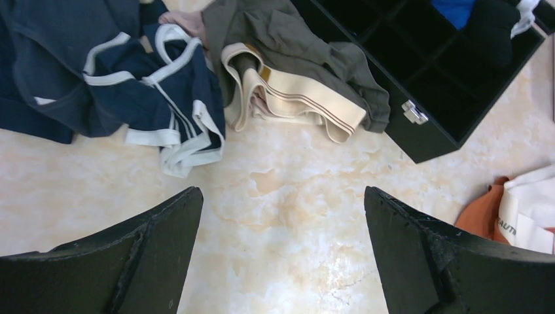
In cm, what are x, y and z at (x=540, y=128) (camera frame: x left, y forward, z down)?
(-41.3, 44.6, -4.6)

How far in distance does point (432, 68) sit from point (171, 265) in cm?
38.4

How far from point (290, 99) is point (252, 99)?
5.0 cm

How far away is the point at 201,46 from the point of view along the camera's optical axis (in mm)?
300

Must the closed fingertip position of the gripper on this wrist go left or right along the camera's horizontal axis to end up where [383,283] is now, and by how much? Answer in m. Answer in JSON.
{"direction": "right", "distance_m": 0.043}

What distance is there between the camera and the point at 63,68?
0.287m

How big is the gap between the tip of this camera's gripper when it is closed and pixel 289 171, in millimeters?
199

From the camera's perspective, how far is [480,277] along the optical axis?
61 mm

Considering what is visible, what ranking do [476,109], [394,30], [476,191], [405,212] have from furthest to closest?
[476,191] → [394,30] → [476,109] → [405,212]

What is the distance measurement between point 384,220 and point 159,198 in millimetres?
264

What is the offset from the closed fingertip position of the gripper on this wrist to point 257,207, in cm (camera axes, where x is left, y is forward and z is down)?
(2.9, 18.1, 3.9)

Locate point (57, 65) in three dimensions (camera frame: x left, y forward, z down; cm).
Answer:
(23.0, 28.6, -9.4)

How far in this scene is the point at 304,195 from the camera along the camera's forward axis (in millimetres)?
344

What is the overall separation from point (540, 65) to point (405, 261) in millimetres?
585

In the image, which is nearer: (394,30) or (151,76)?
(151,76)

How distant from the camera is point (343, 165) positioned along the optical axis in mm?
364

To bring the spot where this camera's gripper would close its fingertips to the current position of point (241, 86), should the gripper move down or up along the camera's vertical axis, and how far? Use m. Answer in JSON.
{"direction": "up", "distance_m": 0.098}

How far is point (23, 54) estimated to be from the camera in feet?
0.914

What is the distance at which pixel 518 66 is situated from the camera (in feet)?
1.203

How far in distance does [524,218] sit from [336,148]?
0.283 meters

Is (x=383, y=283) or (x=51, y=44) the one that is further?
(x=51, y=44)

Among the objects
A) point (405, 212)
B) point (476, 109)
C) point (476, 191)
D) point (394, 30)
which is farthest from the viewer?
point (476, 191)

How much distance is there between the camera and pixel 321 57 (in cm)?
32.2

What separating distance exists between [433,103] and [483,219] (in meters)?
0.171

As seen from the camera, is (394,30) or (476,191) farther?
(476,191)

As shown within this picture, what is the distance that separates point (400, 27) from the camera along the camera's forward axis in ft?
1.246

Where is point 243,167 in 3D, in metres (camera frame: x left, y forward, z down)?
(0.047, 0.338, 0.013)
